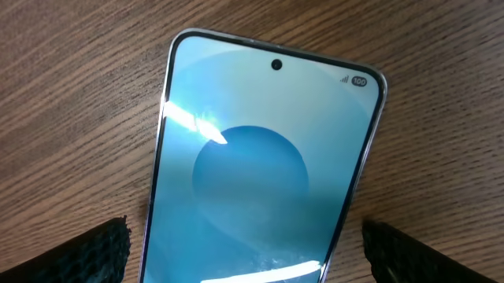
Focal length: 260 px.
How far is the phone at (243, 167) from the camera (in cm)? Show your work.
True size ≈ 7.6 cm
Edge pixels: (155, 153), (355, 186)
Size in the image = √((355 - 155)² + (186 - 153)²) = 203 px
Depth = focal length × true size / size in the image = 260 × 7.6 / 203 = 9.7 cm
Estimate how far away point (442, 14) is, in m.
0.083
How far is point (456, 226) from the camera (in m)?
0.098
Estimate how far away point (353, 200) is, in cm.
9.8
